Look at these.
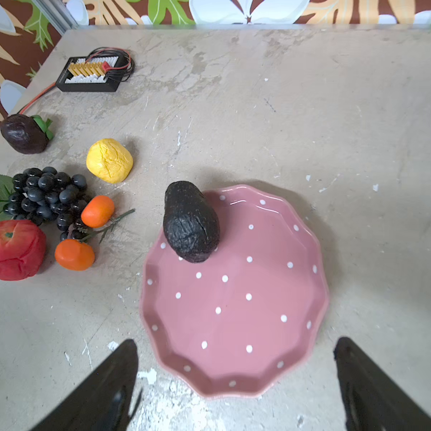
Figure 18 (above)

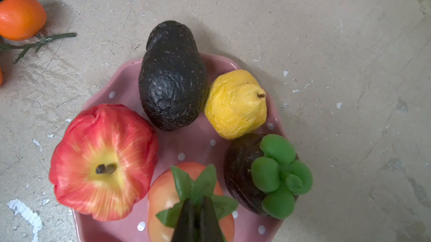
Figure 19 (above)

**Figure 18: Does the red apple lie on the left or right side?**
Left.

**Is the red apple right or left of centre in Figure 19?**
Left.

